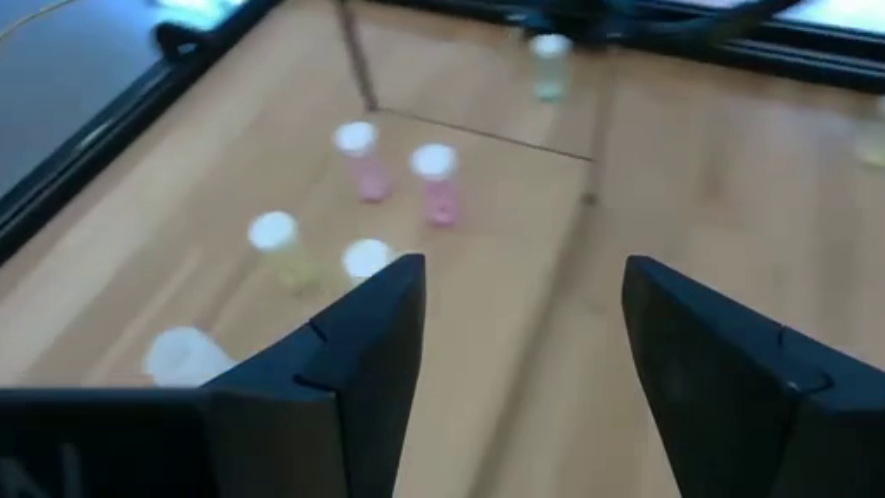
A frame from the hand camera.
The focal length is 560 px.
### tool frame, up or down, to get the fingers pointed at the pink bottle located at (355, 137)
down

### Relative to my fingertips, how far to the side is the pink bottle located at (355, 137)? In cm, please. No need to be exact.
9 left

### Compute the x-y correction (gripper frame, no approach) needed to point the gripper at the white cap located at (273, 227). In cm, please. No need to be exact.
13 left and 8 down

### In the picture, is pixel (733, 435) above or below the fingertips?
below

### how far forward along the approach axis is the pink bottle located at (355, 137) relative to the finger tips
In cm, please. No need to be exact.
28

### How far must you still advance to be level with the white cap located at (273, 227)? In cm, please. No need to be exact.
21

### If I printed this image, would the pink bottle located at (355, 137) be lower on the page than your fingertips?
no

